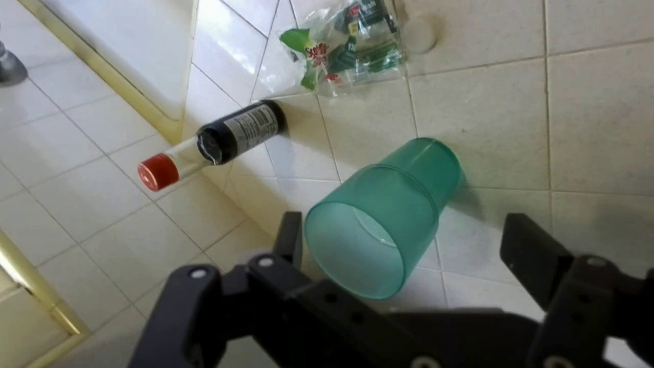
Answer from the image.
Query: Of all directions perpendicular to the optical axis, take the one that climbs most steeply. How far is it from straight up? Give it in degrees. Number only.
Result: 42
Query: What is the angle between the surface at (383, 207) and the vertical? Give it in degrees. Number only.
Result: 6
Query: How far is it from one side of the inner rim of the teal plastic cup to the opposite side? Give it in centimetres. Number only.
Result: 8.0
